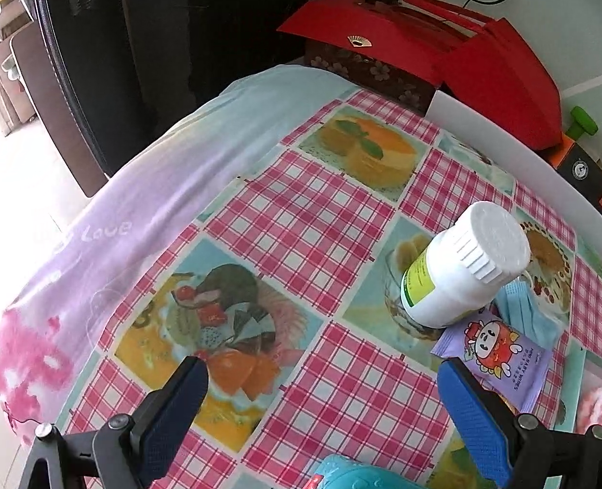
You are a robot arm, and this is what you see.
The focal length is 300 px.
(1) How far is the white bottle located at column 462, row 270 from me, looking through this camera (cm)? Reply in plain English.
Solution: The estimated depth of the white bottle located at column 462, row 270 from the camera is 15.1 cm.
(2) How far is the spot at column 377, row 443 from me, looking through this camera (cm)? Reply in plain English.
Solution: The estimated depth of the spot at column 377, row 443 from the camera is 16.7 cm.
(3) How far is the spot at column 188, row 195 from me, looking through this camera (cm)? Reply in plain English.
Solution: The estimated depth of the spot at column 188, row 195 from the camera is 25.0 cm.
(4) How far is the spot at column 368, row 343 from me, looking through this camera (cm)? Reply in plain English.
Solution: The estimated depth of the spot at column 368, row 343 from the camera is 20.5 cm.
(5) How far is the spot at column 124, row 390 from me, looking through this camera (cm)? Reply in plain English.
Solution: The estimated depth of the spot at column 124, row 390 from the camera is 16.5 cm.
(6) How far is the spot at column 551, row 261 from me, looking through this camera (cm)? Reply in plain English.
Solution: The estimated depth of the spot at column 551, row 261 from the camera is 26.0 cm.
